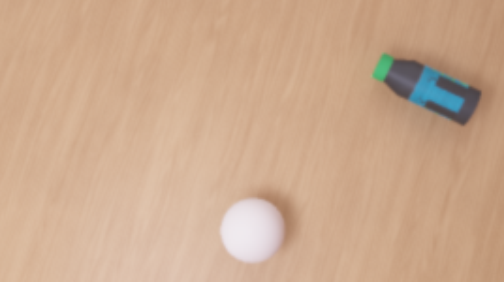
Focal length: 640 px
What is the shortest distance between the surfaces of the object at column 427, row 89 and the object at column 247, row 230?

17.7 cm

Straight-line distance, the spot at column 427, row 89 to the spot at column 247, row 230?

24.1 cm

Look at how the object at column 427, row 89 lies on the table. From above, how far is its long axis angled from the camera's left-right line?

26°

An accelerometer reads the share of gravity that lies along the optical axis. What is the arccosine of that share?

7°

